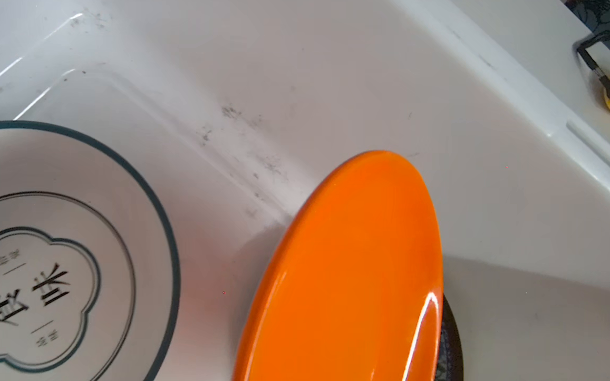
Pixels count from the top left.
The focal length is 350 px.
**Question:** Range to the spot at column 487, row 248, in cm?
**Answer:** 25.3 cm.

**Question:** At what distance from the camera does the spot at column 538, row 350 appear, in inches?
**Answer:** 9.9 in or so.

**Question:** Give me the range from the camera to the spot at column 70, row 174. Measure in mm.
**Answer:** Roughly 196 mm.

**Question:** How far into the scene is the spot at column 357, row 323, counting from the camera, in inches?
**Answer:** Around 6.0 in.

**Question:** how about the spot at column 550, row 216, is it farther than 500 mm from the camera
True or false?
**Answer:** False

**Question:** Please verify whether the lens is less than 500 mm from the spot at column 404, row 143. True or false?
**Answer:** True

